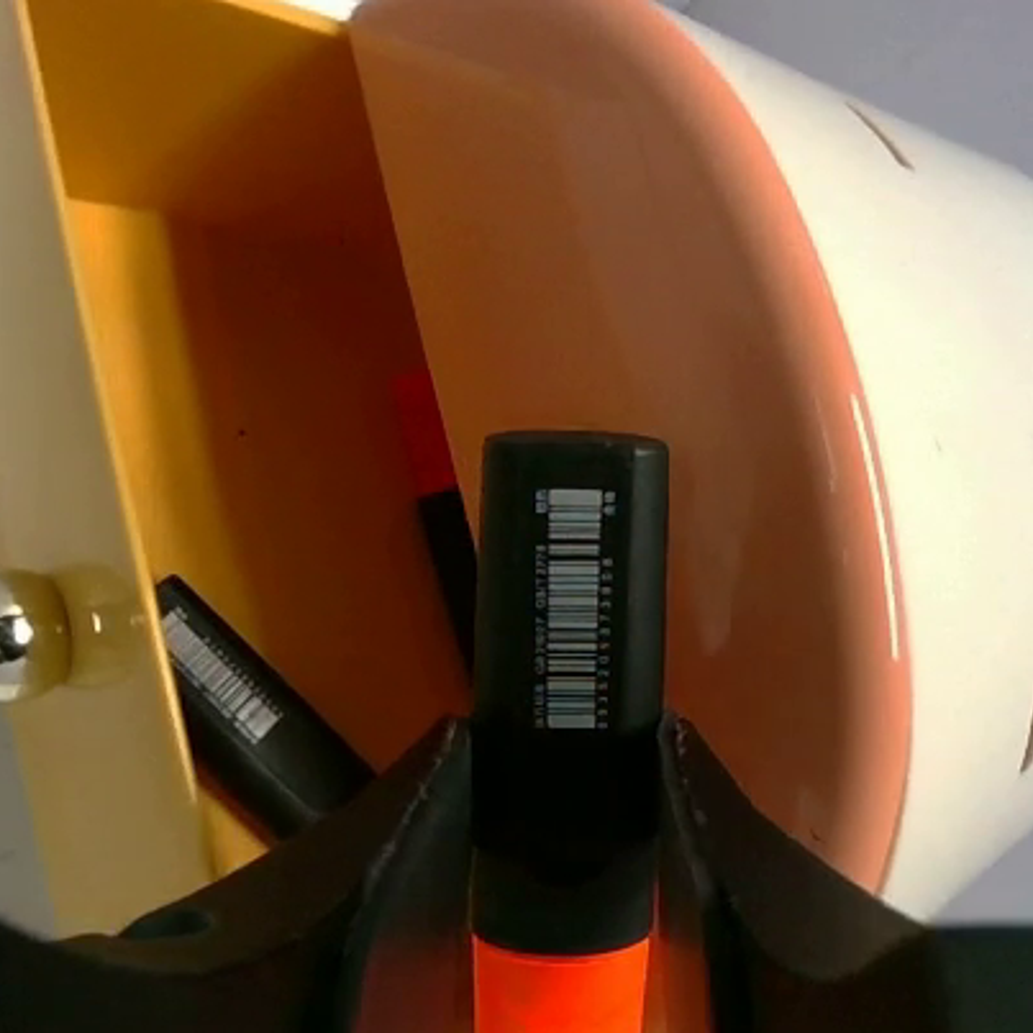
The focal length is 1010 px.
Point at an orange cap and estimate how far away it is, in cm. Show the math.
Pixel: (560, 1018)
Edges: (475, 1030), (642, 1030)
Span in the image = 642 - 475 = 167 px
Actual span: about 2.3 cm
Distance = focal length * actual span / span in the image = 1010 * 2.3 / 167 = 13.9 cm
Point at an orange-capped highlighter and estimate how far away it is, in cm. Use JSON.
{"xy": [575, 501], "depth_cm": 12.9}
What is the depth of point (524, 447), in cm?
12.9
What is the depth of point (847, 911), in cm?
8.0
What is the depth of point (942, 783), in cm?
15.5
